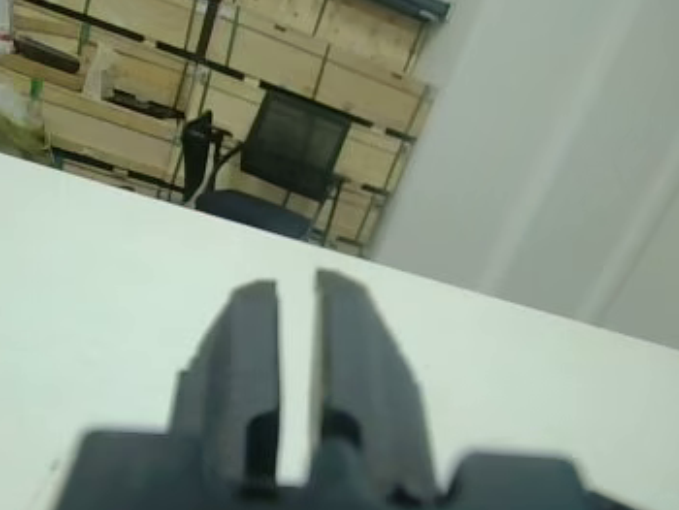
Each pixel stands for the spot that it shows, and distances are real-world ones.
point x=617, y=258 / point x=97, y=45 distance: 2.7 meters
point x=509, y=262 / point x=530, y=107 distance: 0.7 meters
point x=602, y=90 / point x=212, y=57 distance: 1.8 meters
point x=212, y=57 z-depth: 2.9 meters
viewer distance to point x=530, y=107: 2.8 meters
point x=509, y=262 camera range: 2.8 meters
